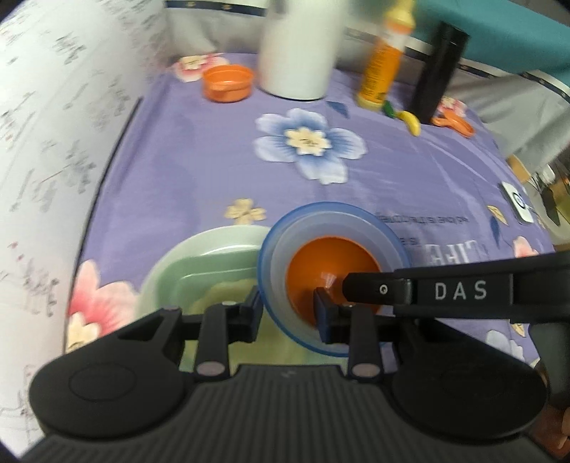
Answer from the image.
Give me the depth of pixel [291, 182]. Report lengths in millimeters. 322
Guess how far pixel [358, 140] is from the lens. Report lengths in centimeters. 39.9
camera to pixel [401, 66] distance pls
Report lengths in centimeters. 48.0
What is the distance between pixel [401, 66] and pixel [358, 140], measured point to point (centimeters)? 28.3
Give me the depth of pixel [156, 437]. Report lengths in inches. 1.4
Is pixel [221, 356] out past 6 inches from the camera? no
